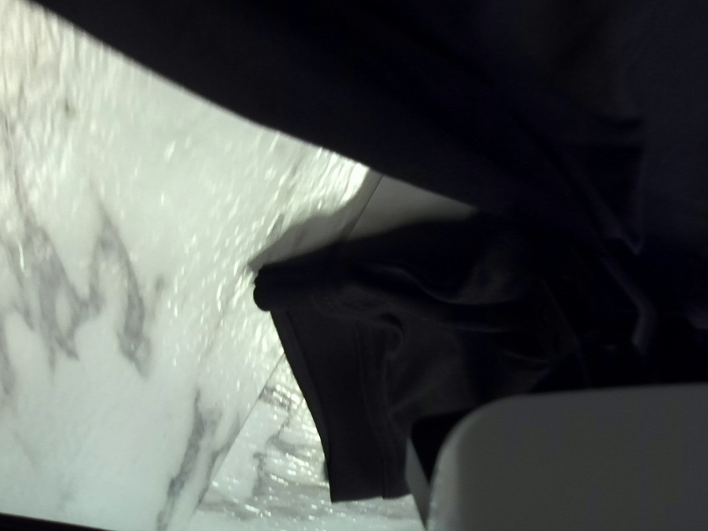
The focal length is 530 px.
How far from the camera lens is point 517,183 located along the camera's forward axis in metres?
0.213

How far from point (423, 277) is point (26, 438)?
196 millimetres

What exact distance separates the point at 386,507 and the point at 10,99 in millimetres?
272

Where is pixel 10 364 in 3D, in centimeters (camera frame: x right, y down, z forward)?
(-14.4, 4.2, 22.6)

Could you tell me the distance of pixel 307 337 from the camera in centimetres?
24.0

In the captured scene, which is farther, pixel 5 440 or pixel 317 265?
pixel 5 440

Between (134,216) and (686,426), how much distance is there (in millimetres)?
189

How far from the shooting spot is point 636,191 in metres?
0.226

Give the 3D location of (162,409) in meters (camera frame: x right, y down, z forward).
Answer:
(-0.090, 0.068, 0.251)

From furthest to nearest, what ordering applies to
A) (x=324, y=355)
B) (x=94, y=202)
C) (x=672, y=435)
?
1. (x=324, y=355)
2. (x=94, y=202)
3. (x=672, y=435)

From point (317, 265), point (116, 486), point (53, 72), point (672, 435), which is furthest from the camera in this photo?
point (116, 486)

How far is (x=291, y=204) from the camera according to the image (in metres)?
0.211

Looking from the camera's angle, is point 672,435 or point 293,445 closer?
point 672,435

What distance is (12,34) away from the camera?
0.169 metres

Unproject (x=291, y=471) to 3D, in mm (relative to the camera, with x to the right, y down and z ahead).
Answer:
(-34, 111, 285)

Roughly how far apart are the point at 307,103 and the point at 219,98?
0.099 ft

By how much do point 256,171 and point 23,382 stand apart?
0.457ft

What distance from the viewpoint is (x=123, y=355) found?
0.233 m

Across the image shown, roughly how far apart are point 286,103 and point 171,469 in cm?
19.4

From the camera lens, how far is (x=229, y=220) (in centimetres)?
21.0

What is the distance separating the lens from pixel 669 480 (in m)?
0.063

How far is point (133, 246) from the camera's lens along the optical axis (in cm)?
20.9
